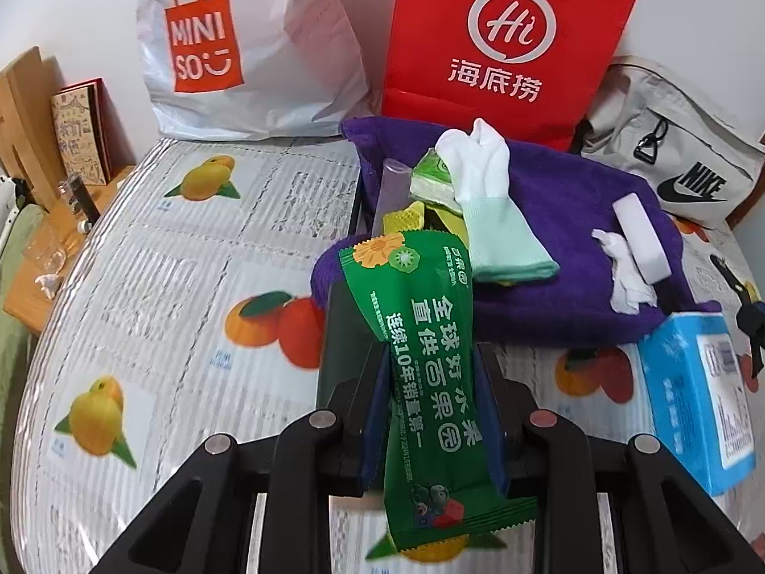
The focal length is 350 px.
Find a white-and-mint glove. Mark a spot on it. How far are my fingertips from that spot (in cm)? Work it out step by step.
Where the fingertips would meet: at (430, 355), depth ≈ 13.1 cm
White-and-mint glove: at (488, 199), depth ≈ 24.7 cm
Forward = object depth - fingertip depth = 24.7 - 13.1 = 11.6 cm
Right of the fingertips ≈ 4.2 cm
Down from the fingertips ≈ -8.1 cm
Straight-line distance = √(forward² + right² + down²) = √(11.6² + 4.2² + (-8.1)²) = 14.8 cm
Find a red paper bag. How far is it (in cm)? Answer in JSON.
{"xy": [511, 17], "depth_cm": 26.3}
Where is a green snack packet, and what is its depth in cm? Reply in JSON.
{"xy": [431, 370], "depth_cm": 12.0}
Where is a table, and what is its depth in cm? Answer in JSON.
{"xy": [152, 267], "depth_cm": 22.2}
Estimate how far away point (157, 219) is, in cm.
24.8
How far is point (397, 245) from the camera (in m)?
0.14
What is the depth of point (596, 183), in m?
0.37
